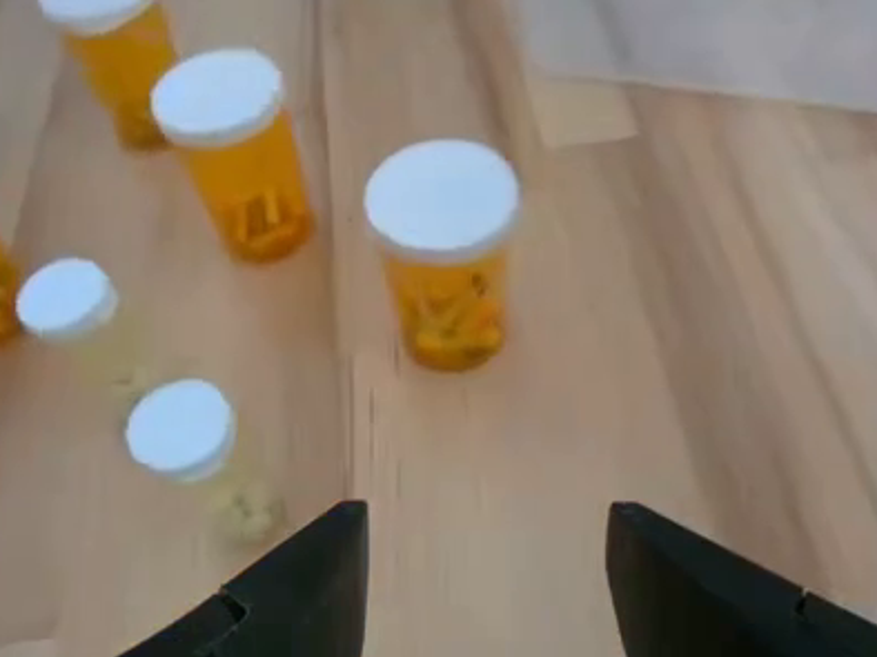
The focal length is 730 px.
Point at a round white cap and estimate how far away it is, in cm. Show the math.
Position in the image: (219, 92)
Opposite edges: (153, 114), (280, 82)
Size in pixels = √((280 − 153)² + (114 − 82)²) = 131 px
Actual size ≈ 4.4 cm
Distance = focal length × actual size ÷ size in pixels = 730 × 4.4 ÷ 131 = 24.5 cm
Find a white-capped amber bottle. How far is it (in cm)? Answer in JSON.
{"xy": [441, 190], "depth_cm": 21.1}
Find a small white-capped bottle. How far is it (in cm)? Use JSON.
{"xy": [74, 315], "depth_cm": 20.6}
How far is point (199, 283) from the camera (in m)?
0.29
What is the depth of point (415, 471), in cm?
24.0
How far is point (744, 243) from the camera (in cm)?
27.7
